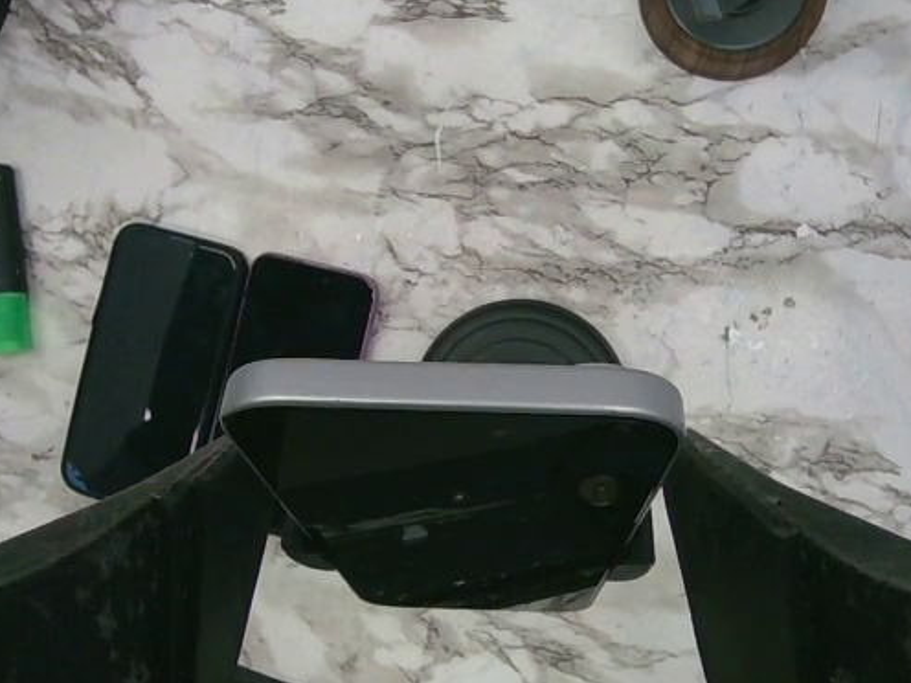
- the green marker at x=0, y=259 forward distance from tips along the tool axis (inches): 8.3
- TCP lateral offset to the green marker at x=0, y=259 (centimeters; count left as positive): 26.1
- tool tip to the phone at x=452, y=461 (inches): 1.3
